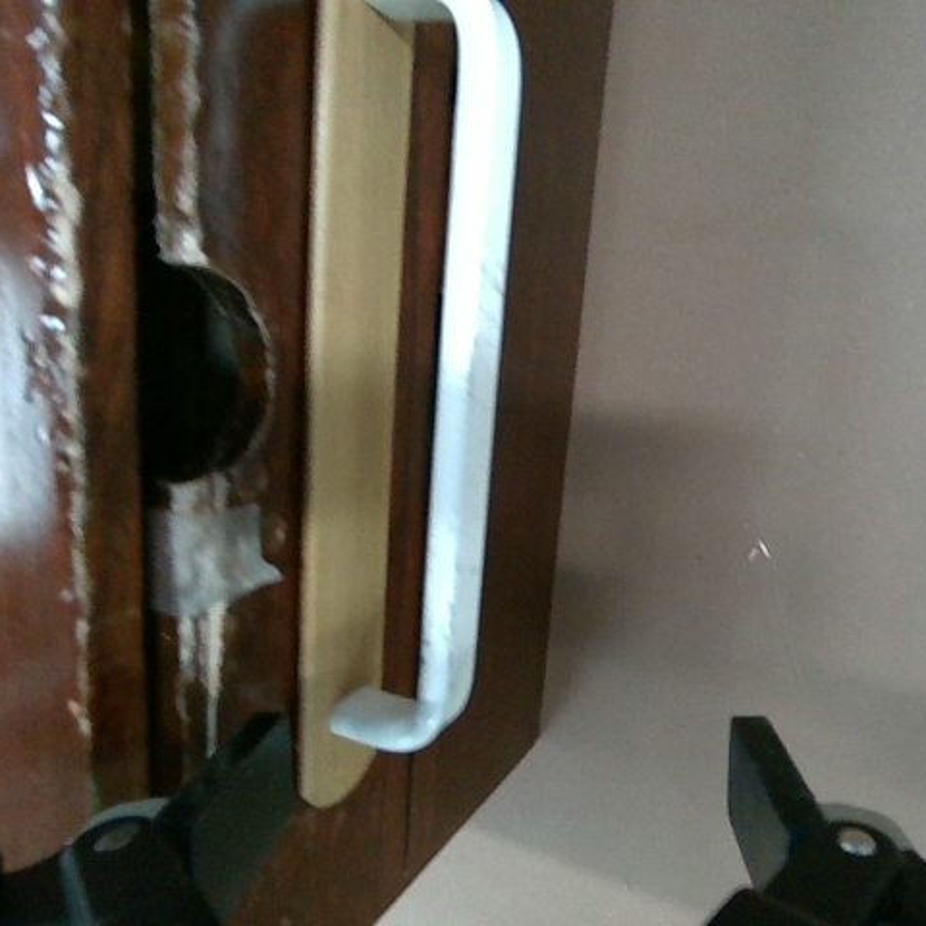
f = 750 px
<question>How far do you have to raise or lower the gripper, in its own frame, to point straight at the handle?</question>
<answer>0.4 centimetres up</answer>
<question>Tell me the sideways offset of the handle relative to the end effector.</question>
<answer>2.8 centimetres left</answer>
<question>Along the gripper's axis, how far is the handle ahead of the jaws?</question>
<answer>0.6 centimetres</answer>
